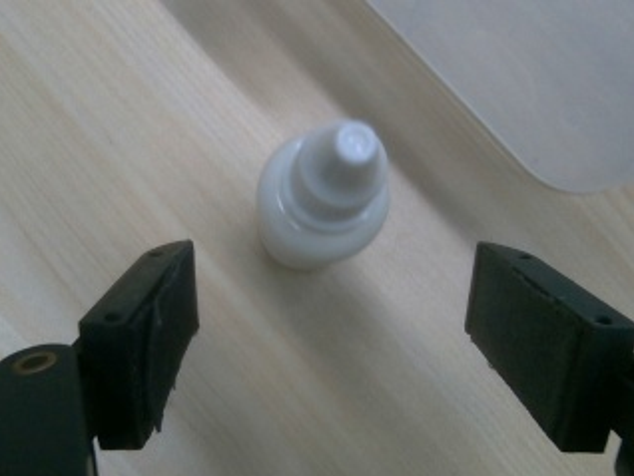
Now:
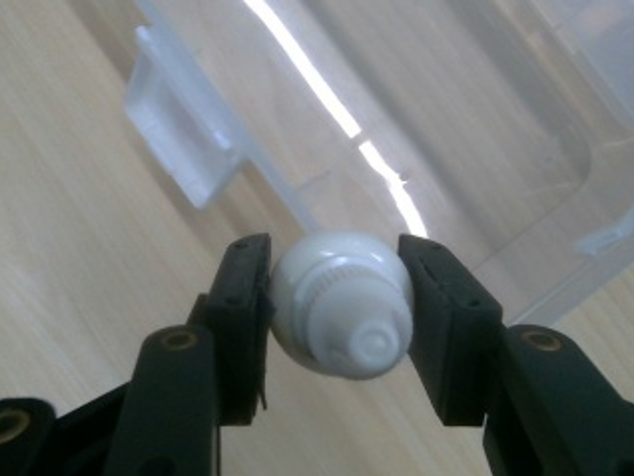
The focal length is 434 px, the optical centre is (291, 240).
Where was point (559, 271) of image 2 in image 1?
out of view
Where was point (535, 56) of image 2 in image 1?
out of view
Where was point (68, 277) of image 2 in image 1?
[1, 175]
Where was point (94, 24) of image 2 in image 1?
out of view
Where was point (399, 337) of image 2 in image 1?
moved
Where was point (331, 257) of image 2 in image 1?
moved
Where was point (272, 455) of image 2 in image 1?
[413, 460]
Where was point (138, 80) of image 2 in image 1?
out of view
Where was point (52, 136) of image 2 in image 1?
out of view
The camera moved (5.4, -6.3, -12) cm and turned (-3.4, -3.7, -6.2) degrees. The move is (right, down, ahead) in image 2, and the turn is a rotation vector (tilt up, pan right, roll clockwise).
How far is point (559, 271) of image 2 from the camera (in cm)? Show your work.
In image 1: out of view, so can't triangulate
Estimated depth ≈ 27.1 cm
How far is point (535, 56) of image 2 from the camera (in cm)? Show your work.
In image 1: out of view, so can't triangulate
Estimated depth ≈ 27.3 cm
